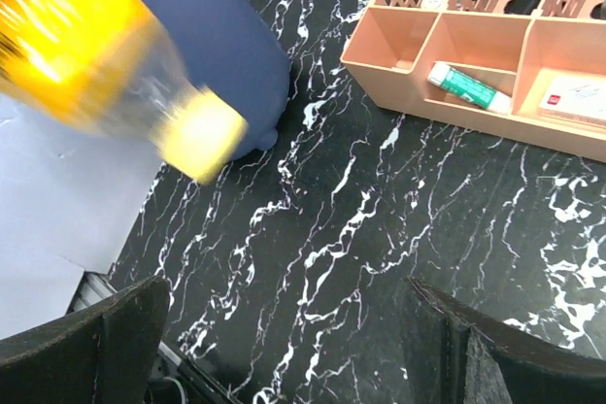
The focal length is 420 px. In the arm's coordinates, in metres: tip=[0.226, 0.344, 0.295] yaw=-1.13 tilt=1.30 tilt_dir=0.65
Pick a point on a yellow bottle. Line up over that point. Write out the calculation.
Yellow bottle: at (78, 55)
Where the gripper would land: (478, 347)
Offset right in the picture ≈ -0.031 m
Offset up in the picture ≈ 0.068 m
Picture right, in the arm's axes = (cos(yaw), sin(yaw)) = (cos(-1.13), sin(-1.13)) = (0.427, -0.904)
Picture up, in the arm's axes = (-sin(yaw), cos(yaw)) = (0.904, 0.427)
Move = offset right * picture right + offset up * picture up = -0.031 * (0.427, -0.904) + 0.068 * (0.904, 0.427) = (0.048, 0.057) m
Goal = tip + move = (0.226, 0.344) + (0.048, 0.057) = (0.274, 0.401) m
Distance to move = sqrt(0.048^2 + 0.057^2) = 0.075 m
Lined up to begin with (within 0.02 m)? 0.075 >= 0.02, so no
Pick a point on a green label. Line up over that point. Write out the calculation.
Green label: at (470, 89)
Where the gripper would land: (478, 347)
Offset right in the picture ≈ 0.040 m
Offset up in the picture ≈ 0.216 m
Picture right, in the arm's axes = (cos(yaw), sin(yaw)) = (cos(-1.13), sin(-1.13)) = (0.427, -0.904)
Picture up, in the arm's axes = (-sin(yaw), cos(yaw)) = (0.904, 0.427)
Move = offset right * picture right + offset up * picture up = 0.040 * (0.427, -0.904) + 0.216 * (0.904, 0.427) = (0.212, 0.056) m
Goal = tip + move = (0.226, 0.344) + (0.212, 0.056) = (0.438, 0.400) m
Distance to move = sqrt(0.212^2 + 0.056^2) = 0.219 m
Lined up to begin with (within 0.02 m)? 0.219 >= 0.02, so no
